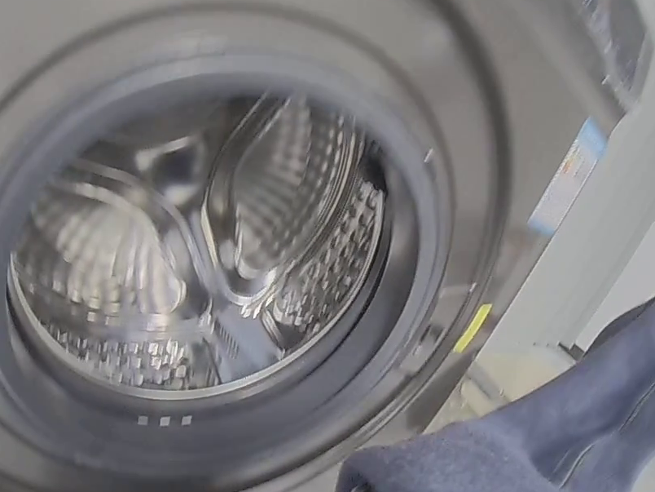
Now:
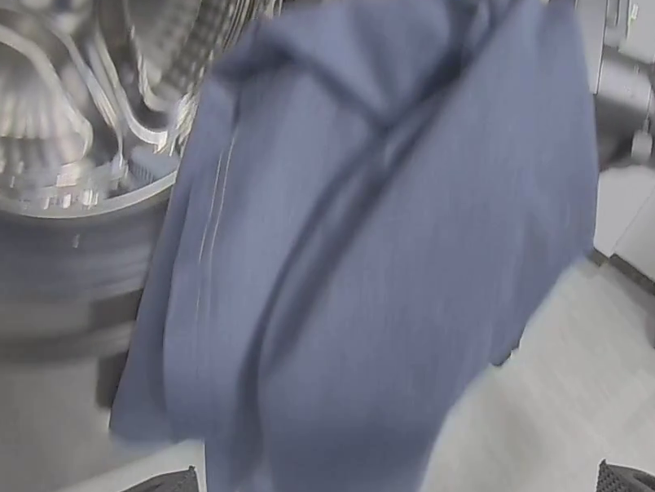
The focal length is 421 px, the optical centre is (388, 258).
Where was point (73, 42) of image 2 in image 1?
[179, 214]
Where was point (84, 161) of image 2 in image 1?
[172, 314]
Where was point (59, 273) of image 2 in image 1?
[156, 465]
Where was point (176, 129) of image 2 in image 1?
[262, 293]
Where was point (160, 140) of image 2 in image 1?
[246, 303]
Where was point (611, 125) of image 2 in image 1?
moved
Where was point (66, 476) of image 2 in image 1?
out of view
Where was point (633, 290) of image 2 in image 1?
out of view
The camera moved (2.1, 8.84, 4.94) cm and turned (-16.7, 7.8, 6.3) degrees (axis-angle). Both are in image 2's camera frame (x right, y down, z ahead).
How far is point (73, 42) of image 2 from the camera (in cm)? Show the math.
Same point in image 1: (179, 214)
Lens distortion: too large to triangulate
Depth ≈ 37.9 cm
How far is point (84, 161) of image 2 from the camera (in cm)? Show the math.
Same point in image 1: (172, 314)
Lens distortion: too large to triangulate
Depth ≈ 47.6 cm
